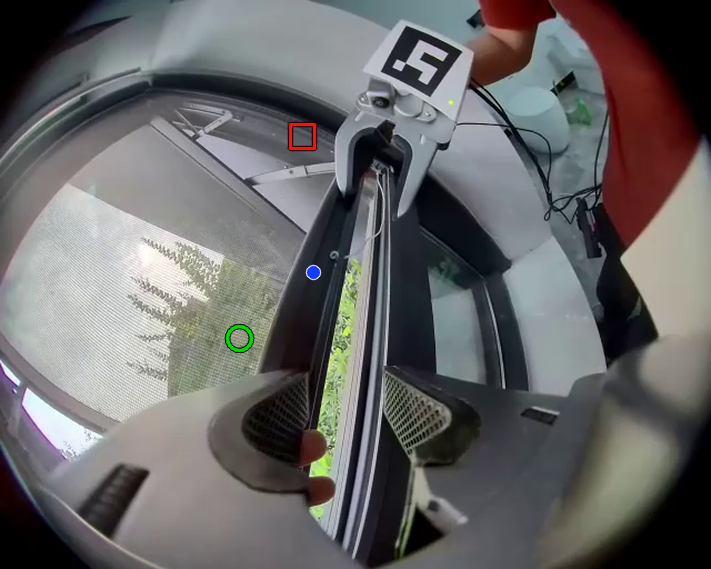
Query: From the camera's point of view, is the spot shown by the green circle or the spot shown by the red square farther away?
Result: spot shown by the green circle
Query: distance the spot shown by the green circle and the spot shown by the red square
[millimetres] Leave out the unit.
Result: 486
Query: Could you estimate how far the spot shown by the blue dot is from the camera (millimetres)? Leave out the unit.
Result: 141
